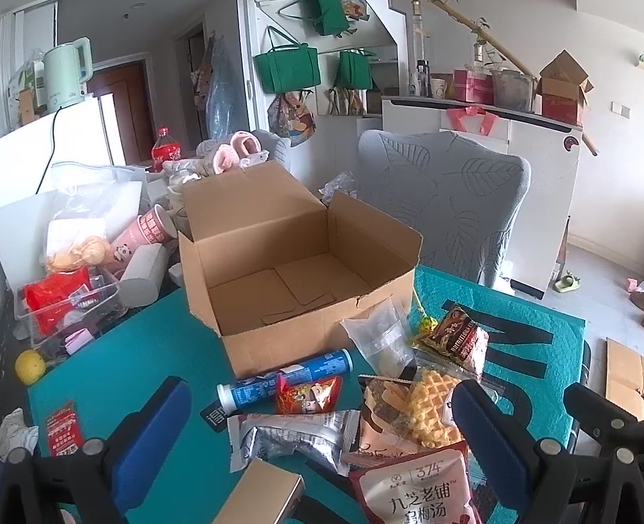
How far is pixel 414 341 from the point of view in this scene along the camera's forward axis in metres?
0.318

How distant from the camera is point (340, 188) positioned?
2209 millimetres

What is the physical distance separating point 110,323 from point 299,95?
2081 mm

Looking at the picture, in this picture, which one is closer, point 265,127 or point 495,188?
point 495,188

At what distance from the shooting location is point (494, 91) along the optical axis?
1.236 meters

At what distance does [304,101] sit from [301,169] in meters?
0.542

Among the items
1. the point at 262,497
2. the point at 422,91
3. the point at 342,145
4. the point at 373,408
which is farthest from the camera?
the point at 342,145

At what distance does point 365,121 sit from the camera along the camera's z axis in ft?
6.645

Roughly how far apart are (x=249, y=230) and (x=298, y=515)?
0.405m

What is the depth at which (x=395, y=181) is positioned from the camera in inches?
29.07

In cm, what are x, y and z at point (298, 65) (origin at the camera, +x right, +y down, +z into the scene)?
(-15.3, -134.5, 184.1)

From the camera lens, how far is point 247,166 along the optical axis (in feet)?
2.253

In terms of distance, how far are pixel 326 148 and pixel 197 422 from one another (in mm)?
2430

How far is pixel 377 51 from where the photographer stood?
89.01 inches

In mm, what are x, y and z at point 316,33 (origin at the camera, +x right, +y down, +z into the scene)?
(-39, -1809, 1992)

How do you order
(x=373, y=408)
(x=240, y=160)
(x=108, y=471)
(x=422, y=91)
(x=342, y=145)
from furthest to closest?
(x=342, y=145) → (x=422, y=91) → (x=240, y=160) → (x=373, y=408) → (x=108, y=471)

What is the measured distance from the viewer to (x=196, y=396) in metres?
0.315

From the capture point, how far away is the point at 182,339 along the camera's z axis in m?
0.398

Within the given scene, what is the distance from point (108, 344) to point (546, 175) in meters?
1.796

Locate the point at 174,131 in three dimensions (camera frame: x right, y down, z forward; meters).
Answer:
(-1.615, -1.478, 2.995)

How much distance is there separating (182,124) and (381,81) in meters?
2.592

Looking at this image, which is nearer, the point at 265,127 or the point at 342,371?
the point at 342,371
